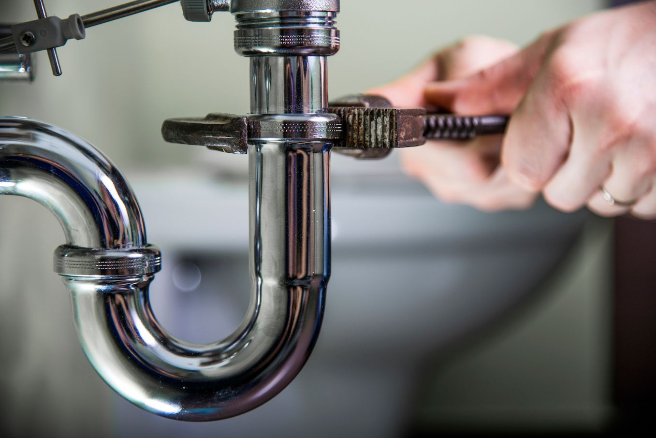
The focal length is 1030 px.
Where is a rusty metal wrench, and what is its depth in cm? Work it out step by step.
Location: (401, 126)
Edges: (328, 110), (505, 127)
Apparent size = √((505 − 328)² + (127 − 110)²) = 178 px
Real size ≈ 7.4 cm
Distance = focal length × real size / apparent size = 1030 × 7.4 / 178 = 42.8 cm
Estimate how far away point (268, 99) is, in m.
0.415
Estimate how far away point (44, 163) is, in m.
0.412
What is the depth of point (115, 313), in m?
0.424
